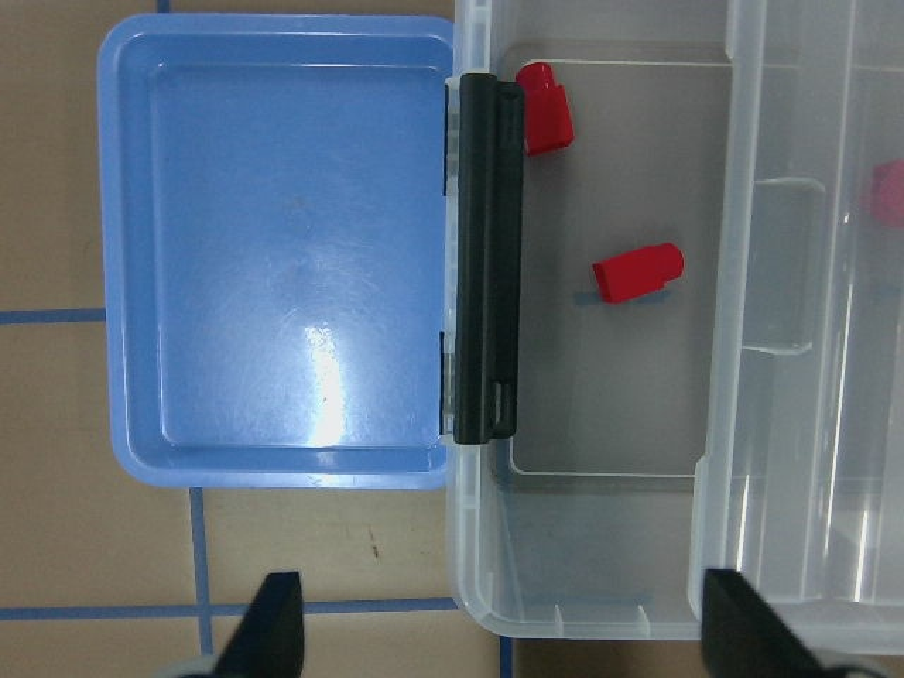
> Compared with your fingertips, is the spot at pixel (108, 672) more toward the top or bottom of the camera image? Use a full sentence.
The spot at pixel (108, 672) is nearer the bottom of the camera image than the fingertips.
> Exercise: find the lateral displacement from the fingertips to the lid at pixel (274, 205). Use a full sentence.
The left-right offset of the lid at pixel (274, 205) with respect to the end effector is 0.15 m to the left.
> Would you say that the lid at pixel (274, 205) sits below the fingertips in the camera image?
No.
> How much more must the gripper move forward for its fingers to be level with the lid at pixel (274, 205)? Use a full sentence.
The approach depth from the fingertips to the lid at pixel (274, 205) is about 0.34 m.
